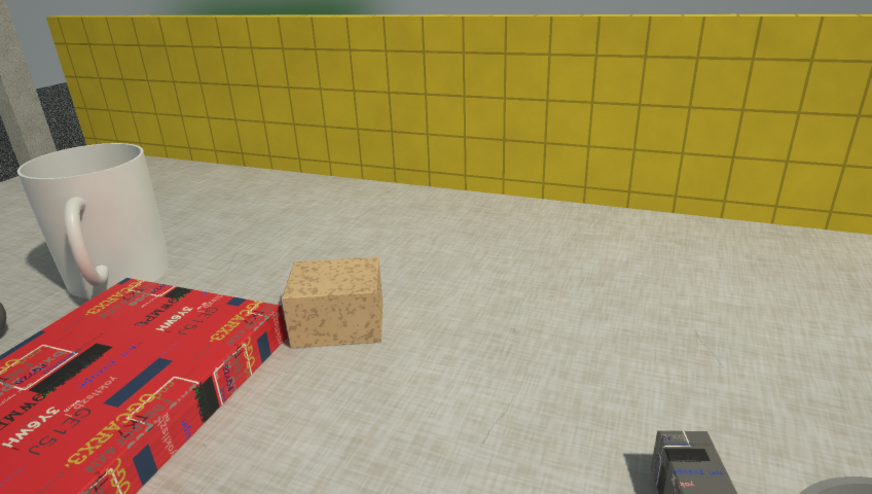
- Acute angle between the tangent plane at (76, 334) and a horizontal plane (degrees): 0°
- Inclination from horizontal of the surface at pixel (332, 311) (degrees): 90°
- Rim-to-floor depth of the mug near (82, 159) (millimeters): 103 mm
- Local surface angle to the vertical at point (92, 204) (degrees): 1°
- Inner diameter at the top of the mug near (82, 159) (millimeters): 86 mm
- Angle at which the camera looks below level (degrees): 27°
